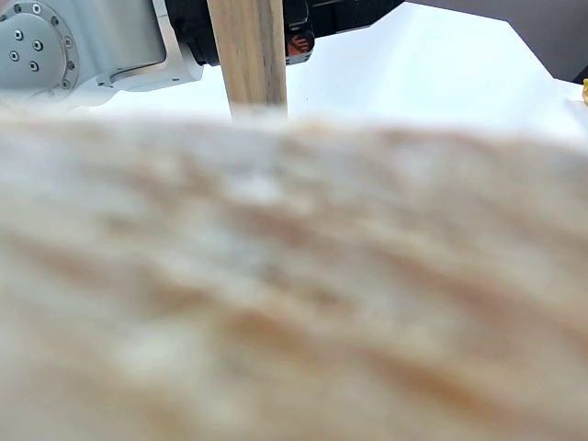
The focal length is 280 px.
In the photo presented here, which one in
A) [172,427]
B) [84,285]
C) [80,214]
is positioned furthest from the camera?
[80,214]

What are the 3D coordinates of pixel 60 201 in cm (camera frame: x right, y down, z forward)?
(-7.5, -1.2, 9.4)

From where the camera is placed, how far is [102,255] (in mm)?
74

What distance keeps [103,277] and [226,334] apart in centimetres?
3.5

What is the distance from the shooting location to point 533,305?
0.262 feet

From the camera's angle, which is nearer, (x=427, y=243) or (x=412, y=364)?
(x=412, y=364)

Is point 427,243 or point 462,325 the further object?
point 427,243

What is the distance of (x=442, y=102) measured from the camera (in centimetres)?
42.4

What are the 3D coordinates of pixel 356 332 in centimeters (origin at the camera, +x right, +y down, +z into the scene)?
(1.6, 2.1, 6.3)

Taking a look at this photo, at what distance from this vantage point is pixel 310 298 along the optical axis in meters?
0.069

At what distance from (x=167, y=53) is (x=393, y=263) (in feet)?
0.660

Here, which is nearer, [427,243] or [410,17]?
[427,243]

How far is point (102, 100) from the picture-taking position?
0.209m

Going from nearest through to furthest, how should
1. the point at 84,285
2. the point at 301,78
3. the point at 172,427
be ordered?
the point at 172,427, the point at 84,285, the point at 301,78

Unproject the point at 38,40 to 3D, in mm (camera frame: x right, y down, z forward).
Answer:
(-163, -130, 179)

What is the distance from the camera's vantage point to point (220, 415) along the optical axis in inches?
1.85

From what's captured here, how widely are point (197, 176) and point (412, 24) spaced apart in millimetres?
647

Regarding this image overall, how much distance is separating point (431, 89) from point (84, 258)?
52.0cm

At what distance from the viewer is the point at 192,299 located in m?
0.065

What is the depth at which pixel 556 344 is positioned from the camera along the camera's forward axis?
0.070 meters

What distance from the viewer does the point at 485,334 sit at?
0.069 metres

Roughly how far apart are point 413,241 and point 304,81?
394 mm

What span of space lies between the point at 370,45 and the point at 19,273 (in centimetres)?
58.5
